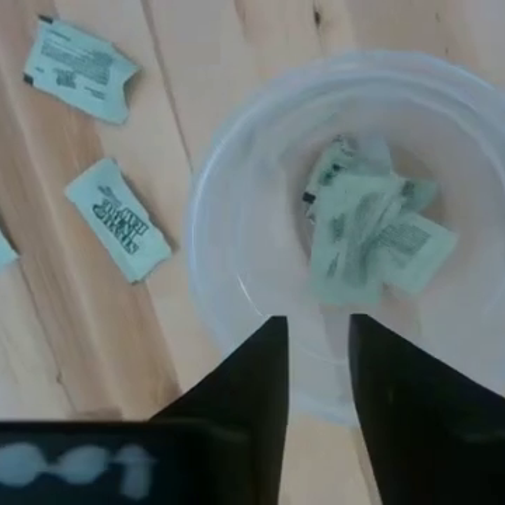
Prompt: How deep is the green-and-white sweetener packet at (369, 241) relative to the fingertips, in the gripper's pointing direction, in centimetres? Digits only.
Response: 9.2

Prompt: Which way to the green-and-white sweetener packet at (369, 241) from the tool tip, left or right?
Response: right

